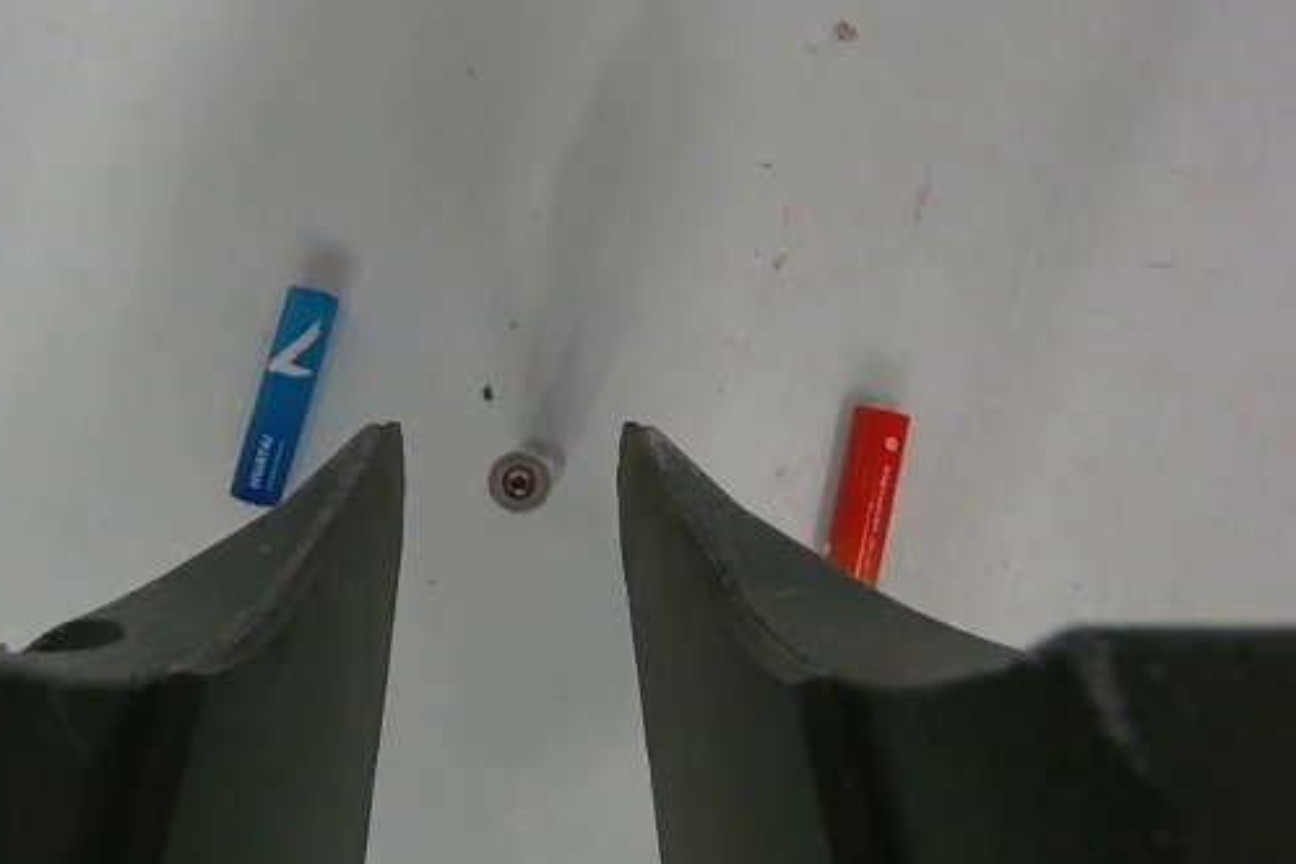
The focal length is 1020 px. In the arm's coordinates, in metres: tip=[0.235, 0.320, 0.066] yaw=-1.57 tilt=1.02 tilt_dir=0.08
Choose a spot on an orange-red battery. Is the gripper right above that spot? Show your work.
Orange-red battery: at (878, 435)
Spot straight below the gripper: (545, 454)
Error right in the image ~ 0.062 m
Error up in the image ~ 0.003 m
Image right, in the arm's axes = (cos(yaw), sin(yaw)) = (cos(-1.57), sin(-1.57)) = (0.001, -1.000)
Image up, in the arm's axes = (-sin(yaw), cos(yaw)) = (1.000, 0.001)
Move = error right * image right + error up * image up = 0.062 * (0.001, -1.000) + 0.003 * (1.000, 0.001) = (0.003, -0.062) m
New position = tip + move = (0.235, 0.320) + (0.003, -0.062) = (0.238, 0.258) m
Length of the move = sqrt(0.003**2 + (-0.062)**2) = 0.062 m
Lined up (within 0.02 m)? 0.062 >= 0.02, so no
